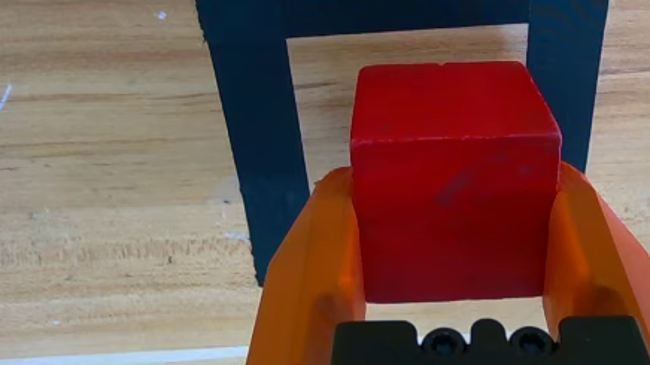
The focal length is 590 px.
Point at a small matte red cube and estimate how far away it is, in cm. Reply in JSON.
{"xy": [453, 140], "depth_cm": 10.8}
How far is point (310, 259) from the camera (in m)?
0.103
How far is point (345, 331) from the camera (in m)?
0.078
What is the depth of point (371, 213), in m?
0.116
